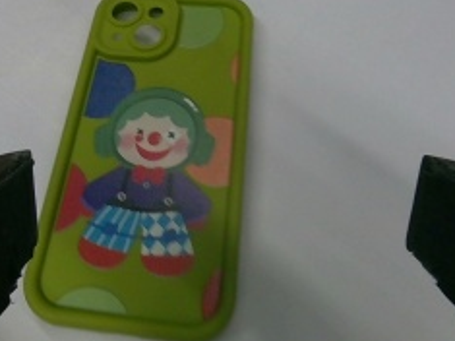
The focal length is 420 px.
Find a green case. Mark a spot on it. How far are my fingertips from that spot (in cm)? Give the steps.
Where the fingertips would meet: pixel (213, 162), depth ≈ 11.2 cm
Green case: pixel (132, 268), depth ≈ 15.1 cm
Forward = object depth - fingertip depth = 15.1 - 11.2 = 3.9 cm
Right of the fingertips ≈ -2.6 cm
Down from the fingertips ≈ 4.0 cm
Distance = sqrt(forward^2 + right^2 + down^2) = sqrt(3.9^2 + (-2.6)^2 + 4.0^2) = 6.2 cm
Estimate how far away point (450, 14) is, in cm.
20.4
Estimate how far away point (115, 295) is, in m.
0.147
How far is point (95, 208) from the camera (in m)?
0.161
